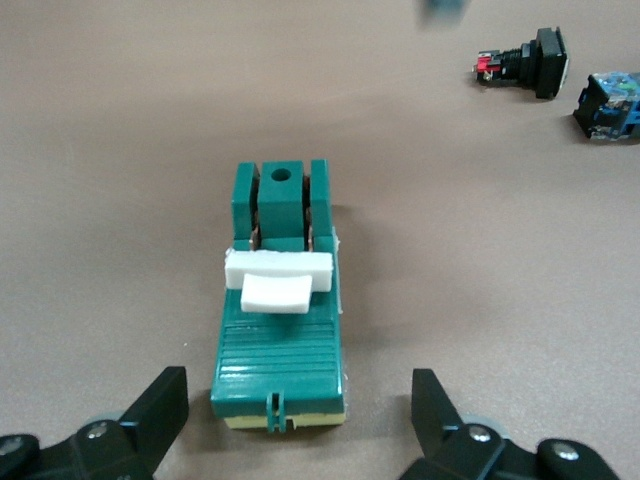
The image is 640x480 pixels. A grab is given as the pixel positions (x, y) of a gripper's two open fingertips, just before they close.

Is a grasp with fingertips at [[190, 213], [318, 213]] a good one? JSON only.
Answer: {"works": false, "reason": "finger_hits_object"}

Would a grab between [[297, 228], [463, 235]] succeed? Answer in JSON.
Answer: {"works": false, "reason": "finger_hits_object"}

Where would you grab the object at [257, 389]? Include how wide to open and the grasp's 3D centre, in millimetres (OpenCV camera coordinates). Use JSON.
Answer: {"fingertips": [[209, 298], [364, 294]], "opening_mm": 65, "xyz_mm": [-15, 22, 163]}

